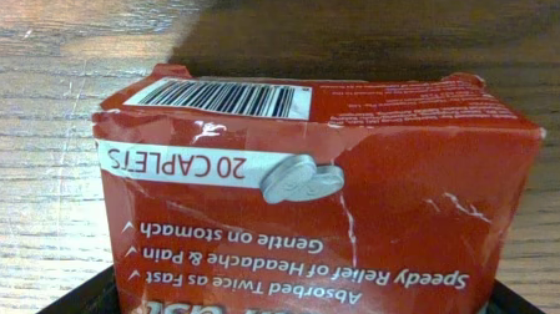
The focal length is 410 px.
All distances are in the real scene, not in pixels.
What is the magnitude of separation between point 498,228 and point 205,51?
69 mm

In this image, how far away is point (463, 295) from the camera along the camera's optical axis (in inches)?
2.64

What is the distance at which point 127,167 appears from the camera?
0.210ft

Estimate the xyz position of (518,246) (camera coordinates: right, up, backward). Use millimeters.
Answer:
(61, -23, -102)

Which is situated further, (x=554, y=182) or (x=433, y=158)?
(x=554, y=182)

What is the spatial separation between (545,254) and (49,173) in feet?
0.43

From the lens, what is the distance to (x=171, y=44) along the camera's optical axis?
3.61 inches

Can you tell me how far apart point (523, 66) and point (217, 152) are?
0.226ft

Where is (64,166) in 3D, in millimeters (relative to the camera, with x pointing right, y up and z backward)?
(-56, -2, -107)

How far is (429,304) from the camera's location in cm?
6.8

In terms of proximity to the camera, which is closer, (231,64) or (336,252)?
(336,252)

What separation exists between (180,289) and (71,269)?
6.7cm

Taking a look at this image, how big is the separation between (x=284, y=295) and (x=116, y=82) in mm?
63

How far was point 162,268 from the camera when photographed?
0.07m

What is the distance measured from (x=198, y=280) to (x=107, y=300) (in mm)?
20

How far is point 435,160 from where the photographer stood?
0.196 ft

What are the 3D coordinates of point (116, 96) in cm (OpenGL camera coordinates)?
(-2.7, 1.0, -6.9)

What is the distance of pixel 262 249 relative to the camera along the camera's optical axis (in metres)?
0.07

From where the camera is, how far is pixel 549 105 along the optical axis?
0.09 m

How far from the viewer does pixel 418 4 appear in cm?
8.2

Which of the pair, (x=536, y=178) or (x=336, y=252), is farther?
(x=536, y=178)
